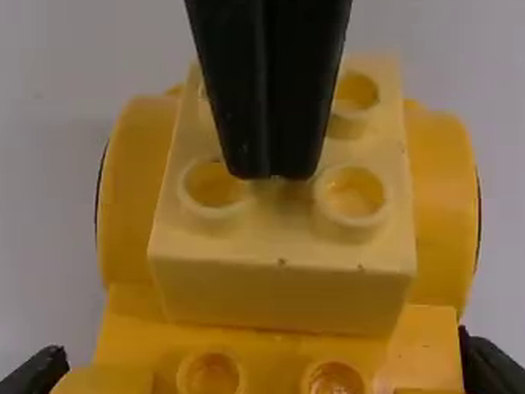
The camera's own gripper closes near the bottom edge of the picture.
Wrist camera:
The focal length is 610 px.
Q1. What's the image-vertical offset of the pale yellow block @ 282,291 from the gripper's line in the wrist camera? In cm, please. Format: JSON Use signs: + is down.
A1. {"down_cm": -2.5}

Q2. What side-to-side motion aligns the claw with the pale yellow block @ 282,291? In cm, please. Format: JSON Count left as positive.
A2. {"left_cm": -0.2}

